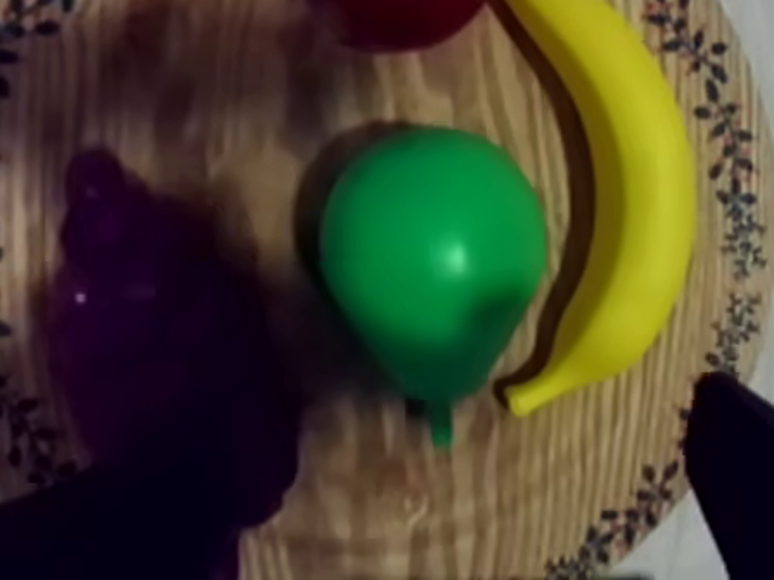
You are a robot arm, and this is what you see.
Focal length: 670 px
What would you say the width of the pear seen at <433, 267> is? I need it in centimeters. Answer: Maybe 6.3 cm.
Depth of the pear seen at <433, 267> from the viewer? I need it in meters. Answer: The pear seen at <433, 267> sits about 0.171 m away.
